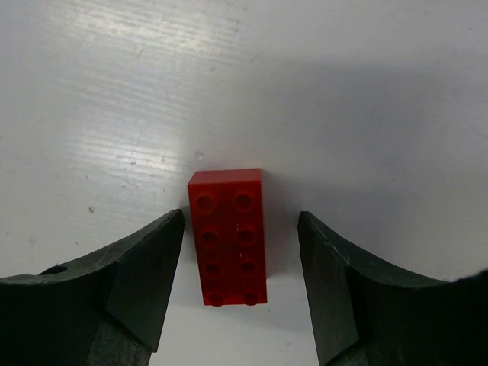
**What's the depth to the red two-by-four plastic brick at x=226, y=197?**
The distance between the lens and the red two-by-four plastic brick at x=226, y=197 is 12.5 cm.

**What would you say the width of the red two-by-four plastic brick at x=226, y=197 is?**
The width of the red two-by-four plastic brick at x=226, y=197 is 3.1 cm.

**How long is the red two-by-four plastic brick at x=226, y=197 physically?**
At full length, the red two-by-four plastic brick at x=226, y=197 measures close to 6.4 cm.

